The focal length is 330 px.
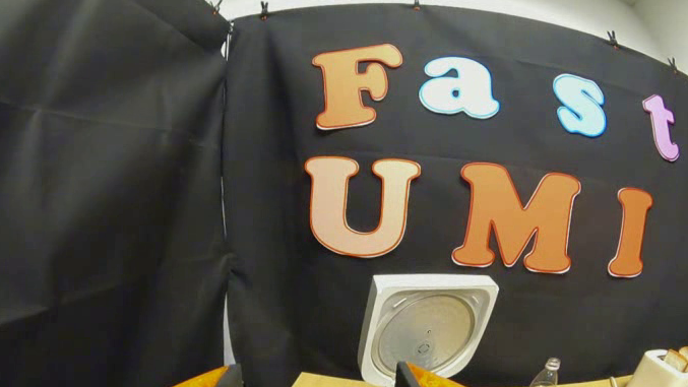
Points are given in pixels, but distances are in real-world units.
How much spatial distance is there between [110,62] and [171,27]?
0.983 ft

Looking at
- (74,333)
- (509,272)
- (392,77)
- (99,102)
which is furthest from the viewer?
(392,77)

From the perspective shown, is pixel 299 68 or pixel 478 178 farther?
pixel 299 68

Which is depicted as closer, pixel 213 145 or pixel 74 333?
pixel 74 333

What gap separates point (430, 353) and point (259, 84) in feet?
3.48

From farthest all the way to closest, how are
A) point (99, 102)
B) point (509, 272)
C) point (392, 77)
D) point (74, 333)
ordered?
point (392, 77)
point (509, 272)
point (99, 102)
point (74, 333)

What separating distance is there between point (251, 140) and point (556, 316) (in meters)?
1.15

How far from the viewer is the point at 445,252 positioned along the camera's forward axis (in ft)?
2.77

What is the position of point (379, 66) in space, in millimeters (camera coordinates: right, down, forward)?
(118, -462, 964)

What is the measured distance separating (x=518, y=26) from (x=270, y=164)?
102.2 centimetres

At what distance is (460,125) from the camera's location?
88.0cm

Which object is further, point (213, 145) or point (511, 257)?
point (213, 145)

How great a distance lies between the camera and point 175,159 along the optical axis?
810 millimetres

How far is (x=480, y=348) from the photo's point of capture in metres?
0.77

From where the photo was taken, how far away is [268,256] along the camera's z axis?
1031 mm

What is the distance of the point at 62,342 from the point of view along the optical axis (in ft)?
1.27

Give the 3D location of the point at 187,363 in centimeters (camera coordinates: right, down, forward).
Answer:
(-45.8, 55.5, 75.0)

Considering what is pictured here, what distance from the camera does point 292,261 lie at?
3.381ft

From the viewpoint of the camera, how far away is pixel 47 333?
35.7 cm

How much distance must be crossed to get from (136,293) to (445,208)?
0.83 m

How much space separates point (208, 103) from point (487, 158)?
88.1 centimetres

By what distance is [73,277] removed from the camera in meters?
0.45

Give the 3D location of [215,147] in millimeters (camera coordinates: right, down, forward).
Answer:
(-425, -185, 1028)
